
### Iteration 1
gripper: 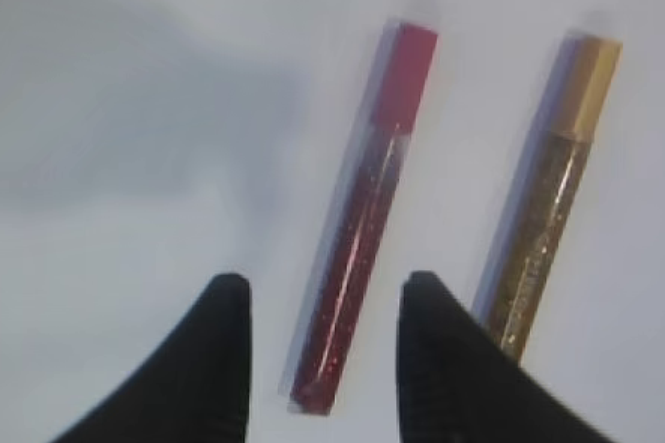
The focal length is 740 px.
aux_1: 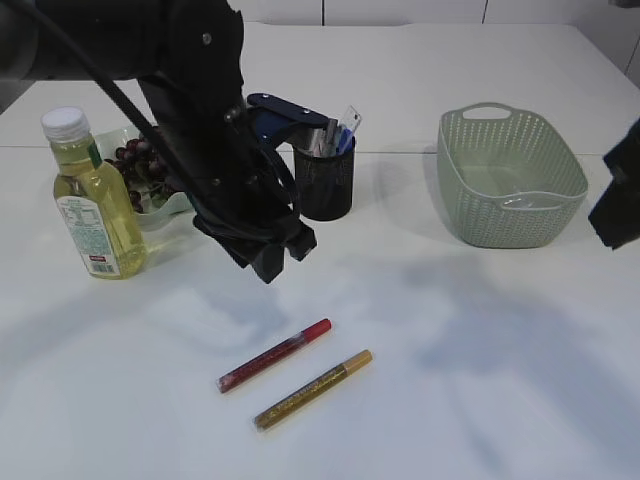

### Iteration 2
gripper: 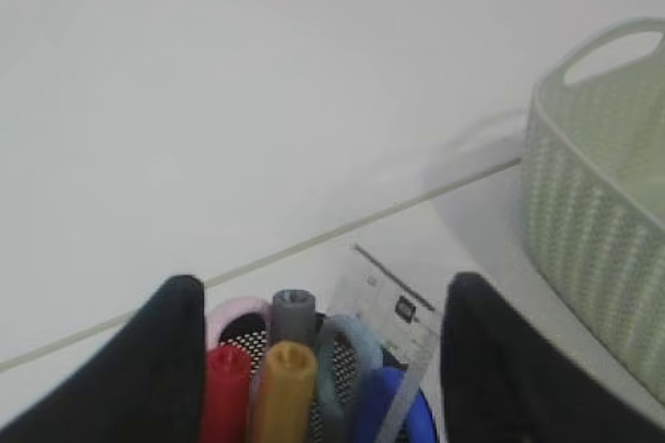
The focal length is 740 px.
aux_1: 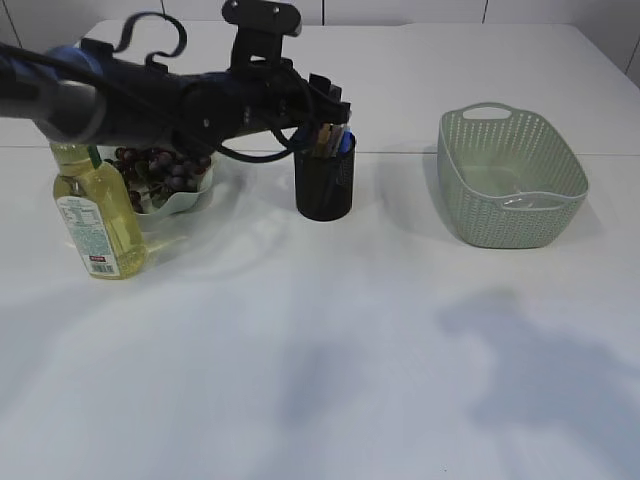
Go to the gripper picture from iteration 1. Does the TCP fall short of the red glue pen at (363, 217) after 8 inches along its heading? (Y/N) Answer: N
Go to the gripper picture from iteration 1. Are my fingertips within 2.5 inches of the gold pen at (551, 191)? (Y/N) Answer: N
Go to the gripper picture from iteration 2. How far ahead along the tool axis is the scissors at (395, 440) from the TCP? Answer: around 1.6 inches
